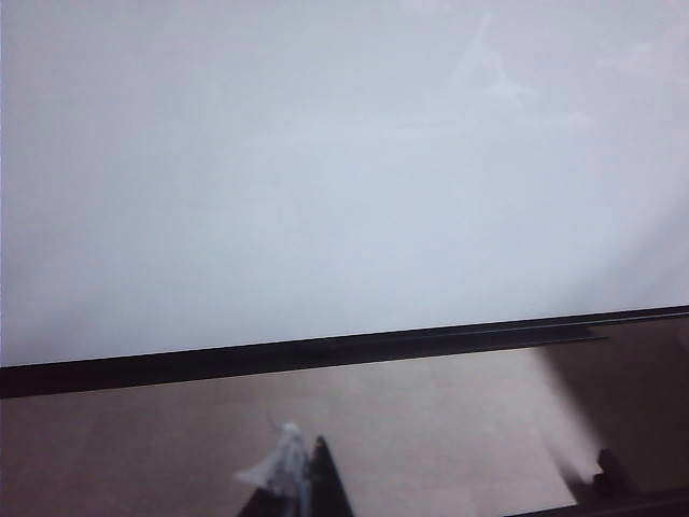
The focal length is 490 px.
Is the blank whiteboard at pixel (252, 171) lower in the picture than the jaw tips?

No.

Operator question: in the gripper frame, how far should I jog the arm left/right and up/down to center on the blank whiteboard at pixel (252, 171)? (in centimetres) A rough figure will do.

The gripper should go 7 centimetres to the left and 5 centimetres down.

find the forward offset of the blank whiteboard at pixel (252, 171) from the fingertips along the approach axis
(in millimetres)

311 millimetres or so.

